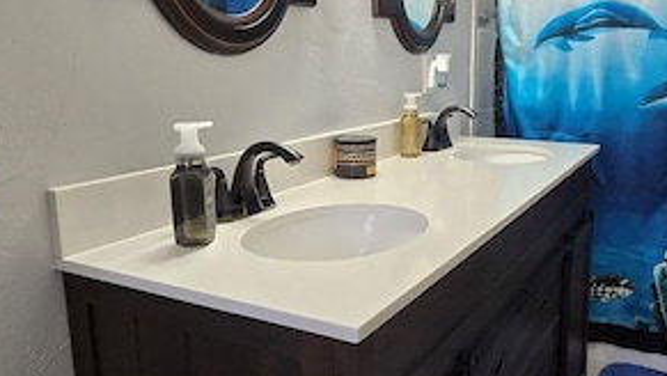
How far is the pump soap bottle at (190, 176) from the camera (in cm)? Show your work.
Endpoints: (193, 121), (192, 248)
True size ≈ 19.7 cm
Apparent size = √((193 - 192)² + (248 - 121)²) = 127 px
Focal length ≈ 590 px
Depth = focal length × true size / apparent size = 590 × 19.7 / 127 = 91.5 cm
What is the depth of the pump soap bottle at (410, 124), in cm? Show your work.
Endpoints: (410, 92), (410, 157)
True size ≈ 18.4 cm
Apparent size = 157 - 92 = 65 px
Depth = focal length × true size / apparent size = 590 × 18.4 / 65 = 167.0 cm
